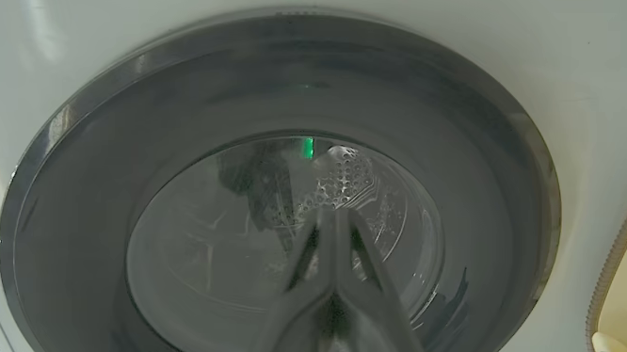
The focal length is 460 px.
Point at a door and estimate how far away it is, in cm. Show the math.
Position in the image: (93, 198)
Endpoints: (1, 270), (552, 162)
Size in pixels = √((552 − 1)² + (270 − 162)²) = 561 px
Actual size ≈ 38.0 cm
Distance from the camera = focal length × actual size ÷ size in pixels = 460 × 38.0 ÷ 561 = 31.2 cm
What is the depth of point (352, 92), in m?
0.29
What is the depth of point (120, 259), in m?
0.34
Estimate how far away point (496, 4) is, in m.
0.31
